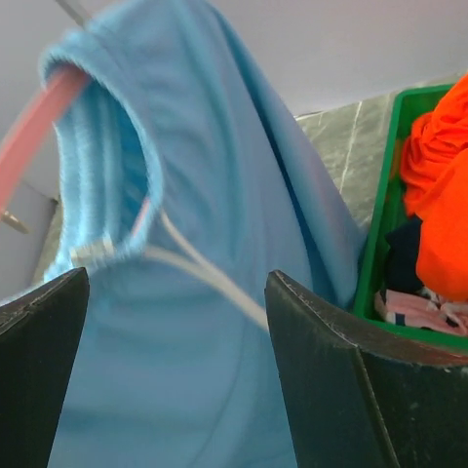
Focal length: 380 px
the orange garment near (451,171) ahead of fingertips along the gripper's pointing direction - 22.9 centimetres
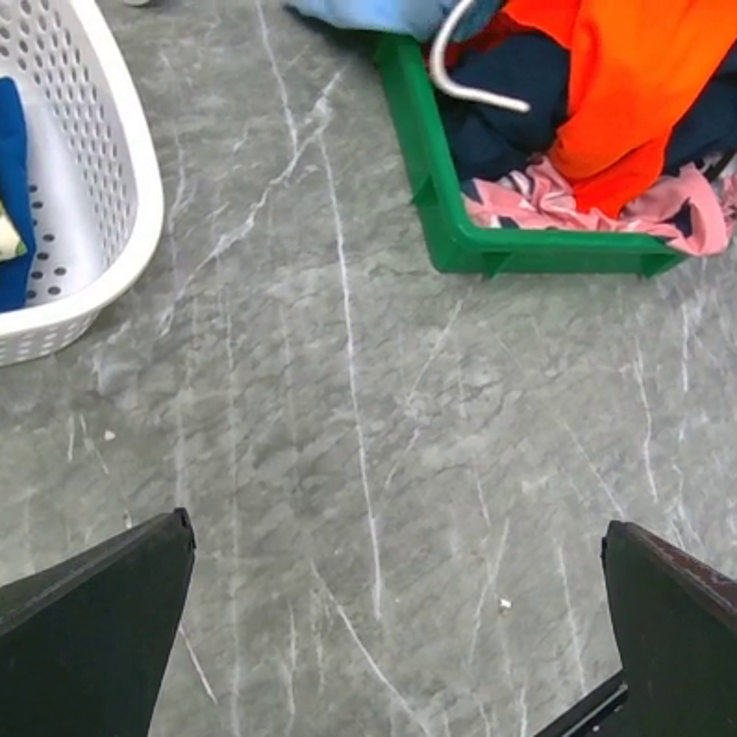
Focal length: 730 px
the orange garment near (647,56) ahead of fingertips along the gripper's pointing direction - 35.7 centimetres
